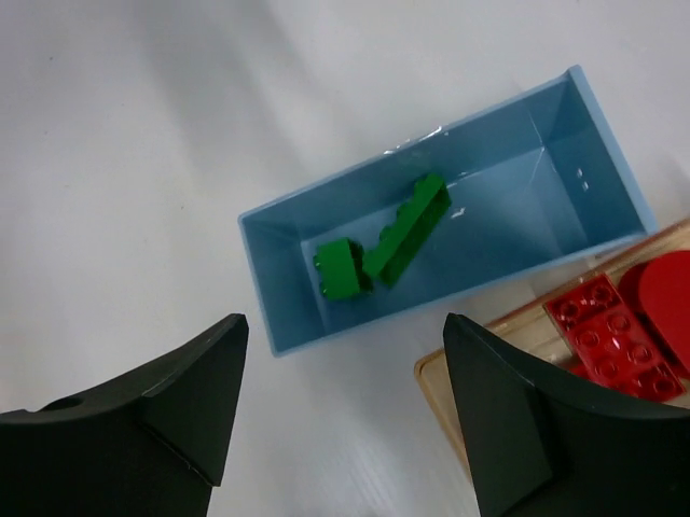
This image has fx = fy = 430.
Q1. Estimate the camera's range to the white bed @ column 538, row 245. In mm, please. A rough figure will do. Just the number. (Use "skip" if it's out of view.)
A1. skip

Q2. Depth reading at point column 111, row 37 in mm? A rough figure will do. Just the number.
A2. 359

